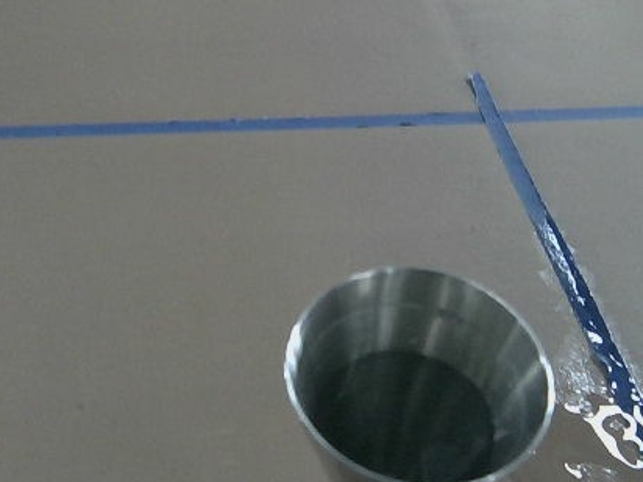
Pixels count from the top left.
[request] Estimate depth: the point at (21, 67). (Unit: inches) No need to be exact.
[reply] 16 in
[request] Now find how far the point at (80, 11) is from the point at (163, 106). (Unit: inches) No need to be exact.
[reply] 4 in
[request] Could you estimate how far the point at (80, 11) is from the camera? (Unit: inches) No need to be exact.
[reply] 18 in
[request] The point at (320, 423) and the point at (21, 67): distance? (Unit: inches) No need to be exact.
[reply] 13 in
